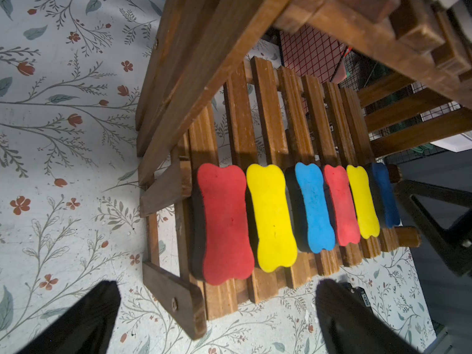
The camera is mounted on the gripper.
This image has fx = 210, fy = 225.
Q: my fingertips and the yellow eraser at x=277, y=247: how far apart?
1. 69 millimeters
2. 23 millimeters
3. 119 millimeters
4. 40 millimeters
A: 1. 69 millimeters
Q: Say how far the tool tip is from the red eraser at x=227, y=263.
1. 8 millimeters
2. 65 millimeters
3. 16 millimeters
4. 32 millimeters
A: 4. 32 millimeters
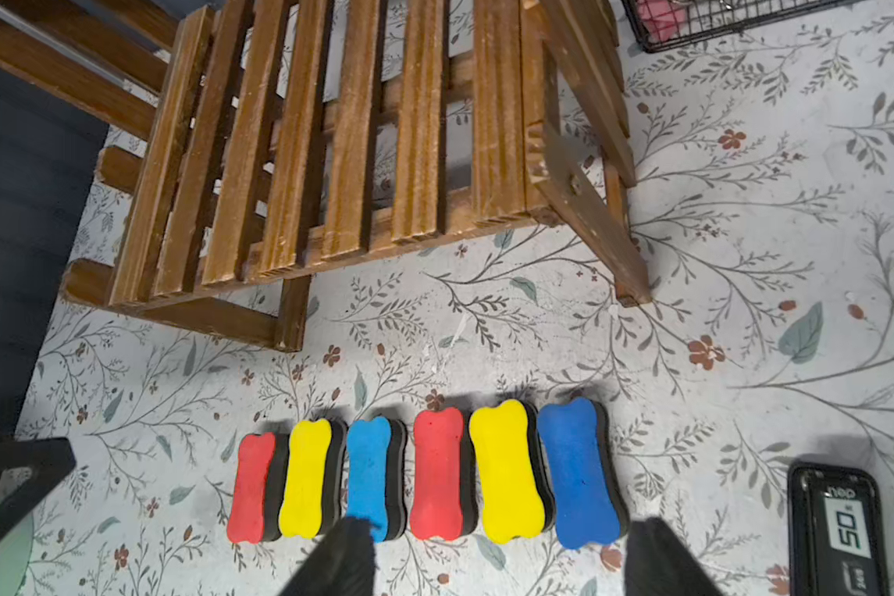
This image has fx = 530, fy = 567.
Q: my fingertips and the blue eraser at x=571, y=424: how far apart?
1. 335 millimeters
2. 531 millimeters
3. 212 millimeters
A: 3. 212 millimeters
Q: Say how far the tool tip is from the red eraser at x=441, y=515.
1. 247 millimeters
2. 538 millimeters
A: 1. 247 millimeters
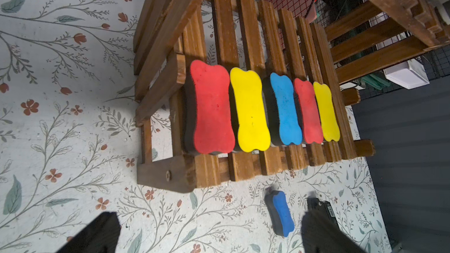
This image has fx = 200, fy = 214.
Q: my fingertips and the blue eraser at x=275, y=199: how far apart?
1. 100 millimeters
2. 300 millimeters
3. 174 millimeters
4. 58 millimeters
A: 2. 300 millimeters
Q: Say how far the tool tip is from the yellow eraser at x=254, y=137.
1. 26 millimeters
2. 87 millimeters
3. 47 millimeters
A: 2. 87 millimeters
